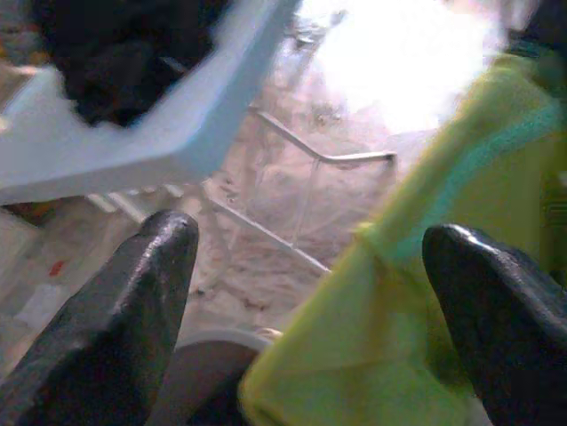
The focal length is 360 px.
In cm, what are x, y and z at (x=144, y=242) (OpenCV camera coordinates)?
(-3.0, 0.6, 7.8)

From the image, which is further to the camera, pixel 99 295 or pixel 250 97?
pixel 250 97

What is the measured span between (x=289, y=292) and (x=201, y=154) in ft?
2.442

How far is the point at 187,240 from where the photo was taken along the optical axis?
0.300ft

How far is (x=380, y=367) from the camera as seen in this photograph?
0.359 ft

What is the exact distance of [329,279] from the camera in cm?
11.4

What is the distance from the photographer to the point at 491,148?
0.120 metres

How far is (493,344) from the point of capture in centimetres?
7.0

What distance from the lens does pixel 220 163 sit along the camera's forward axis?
0.369 metres

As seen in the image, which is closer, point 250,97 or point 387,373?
point 387,373

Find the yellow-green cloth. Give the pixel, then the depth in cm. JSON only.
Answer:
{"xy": [391, 328], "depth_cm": 11.0}

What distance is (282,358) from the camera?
108mm

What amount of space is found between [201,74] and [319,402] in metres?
0.382

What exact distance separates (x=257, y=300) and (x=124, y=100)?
77.1 cm

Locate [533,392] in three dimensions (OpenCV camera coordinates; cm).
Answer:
(4.3, 3.1, 6.1)

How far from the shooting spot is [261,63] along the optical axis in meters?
0.422

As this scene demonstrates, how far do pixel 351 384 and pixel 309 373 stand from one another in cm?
1.4

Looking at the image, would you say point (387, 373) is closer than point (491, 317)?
No
